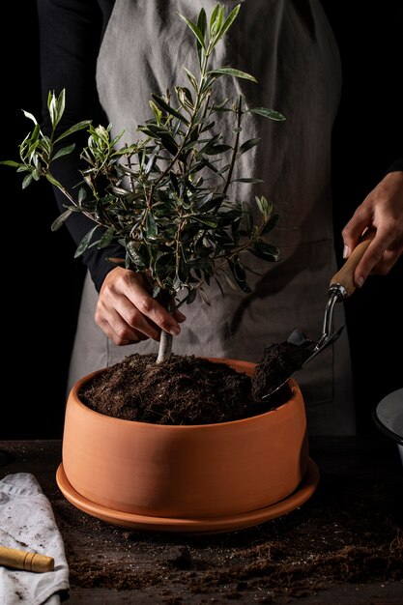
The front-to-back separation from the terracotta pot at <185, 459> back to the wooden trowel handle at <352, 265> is 0.22 m.
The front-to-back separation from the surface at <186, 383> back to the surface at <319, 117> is 0.40 m.
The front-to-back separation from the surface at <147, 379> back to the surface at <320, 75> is 0.37 m.
